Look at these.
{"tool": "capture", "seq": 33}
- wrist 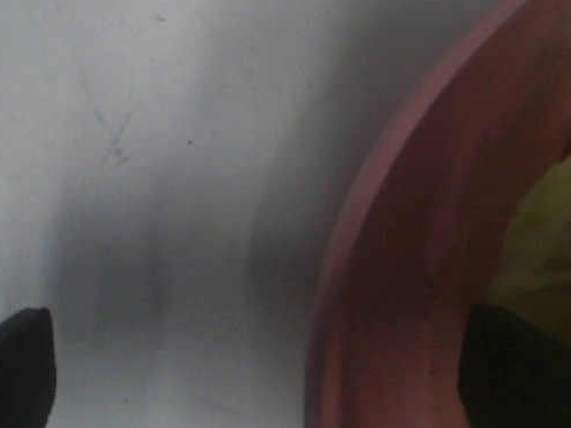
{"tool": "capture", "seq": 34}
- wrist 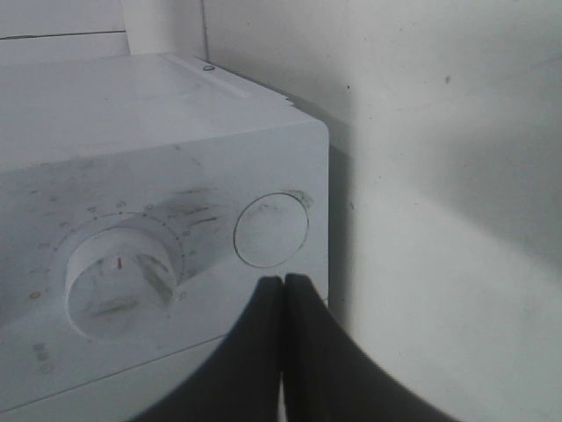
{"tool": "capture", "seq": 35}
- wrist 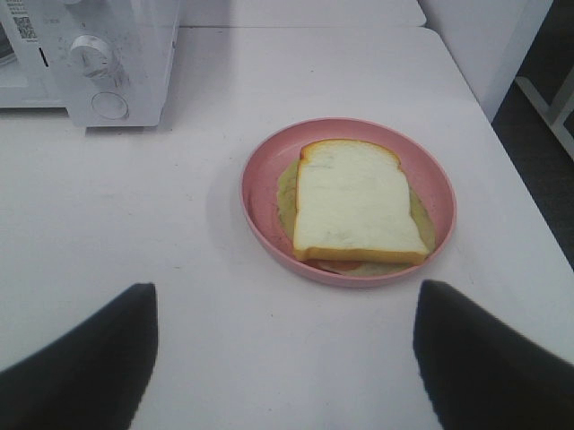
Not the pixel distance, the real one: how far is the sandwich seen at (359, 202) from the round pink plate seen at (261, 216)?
10.0 centimeters
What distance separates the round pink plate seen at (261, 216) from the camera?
44.1 centimeters
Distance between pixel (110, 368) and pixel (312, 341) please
29.5 centimeters
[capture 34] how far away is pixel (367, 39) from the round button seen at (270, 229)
8.9 centimeters
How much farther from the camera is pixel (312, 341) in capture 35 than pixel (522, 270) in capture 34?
23.4 centimeters
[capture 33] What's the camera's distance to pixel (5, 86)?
12.4 centimeters
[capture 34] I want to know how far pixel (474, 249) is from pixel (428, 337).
5.1 centimeters
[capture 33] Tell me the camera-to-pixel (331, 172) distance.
13.8 centimeters
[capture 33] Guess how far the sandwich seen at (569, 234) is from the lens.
12.2 centimeters
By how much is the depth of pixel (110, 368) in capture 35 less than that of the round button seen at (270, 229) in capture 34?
10.1 centimeters
